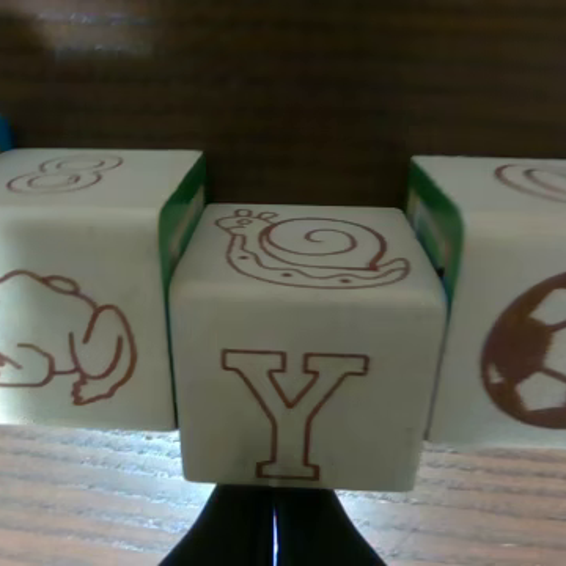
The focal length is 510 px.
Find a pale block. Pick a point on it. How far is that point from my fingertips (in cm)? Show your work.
Where the fingertips would meet: pixel (263, 468), depth ≈ 9.5 cm
Pale block: pixel (308, 313), depth ≈ 5.4 cm
Forward = object depth - fingertip depth = 5.4 - 9.5 = -4.1 cm
Right of the fingertips ≈ 0.5 cm
Down from the fingertips ≈ -3.1 cm
Total distance = sqrt(forward^2 + right^2 + down^2) = sqrt((-4.1)^2 + 0.5^2 + (-3.1)^2) = 5.2 cm
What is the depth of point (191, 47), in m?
0.071
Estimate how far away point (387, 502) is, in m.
0.106
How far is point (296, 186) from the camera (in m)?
0.078
